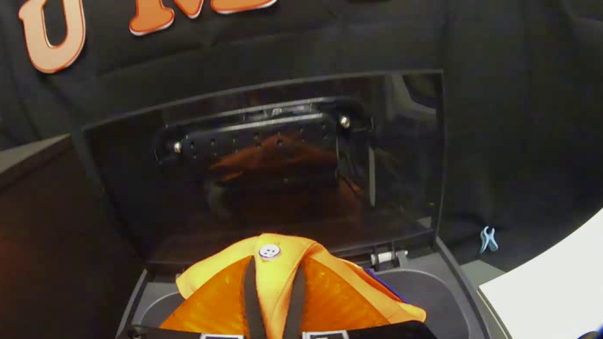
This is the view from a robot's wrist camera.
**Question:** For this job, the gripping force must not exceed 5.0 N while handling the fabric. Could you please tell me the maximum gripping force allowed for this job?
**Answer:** 5.0 N

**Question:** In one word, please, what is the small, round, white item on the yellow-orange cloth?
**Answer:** Button

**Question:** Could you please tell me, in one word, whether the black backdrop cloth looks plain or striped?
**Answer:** Plain

**Question:** Distance, the surface at (259, 123) to the small pale blue clip near (487, 239) (centimeters)?
**Answer:** Taking depth into account, the surface at (259, 123) and the small pale blue clip near (487, 239) are 128.0 cm apart.

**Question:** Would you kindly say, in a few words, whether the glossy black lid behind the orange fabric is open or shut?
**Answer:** It is open

